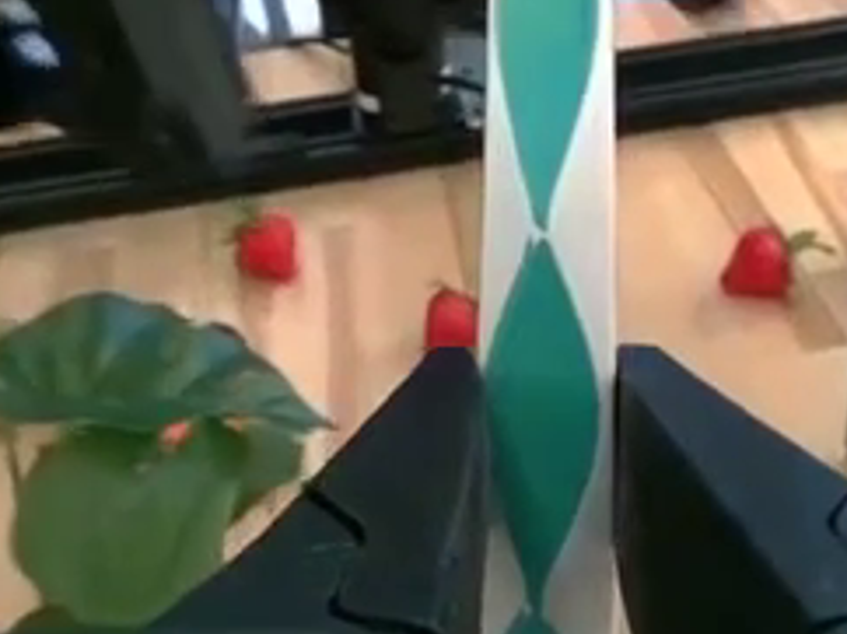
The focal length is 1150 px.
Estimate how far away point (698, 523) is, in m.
0.08
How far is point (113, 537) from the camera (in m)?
0.21
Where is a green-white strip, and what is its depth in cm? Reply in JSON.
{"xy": [547, 187], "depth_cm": 10.1}
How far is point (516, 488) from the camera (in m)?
0.10
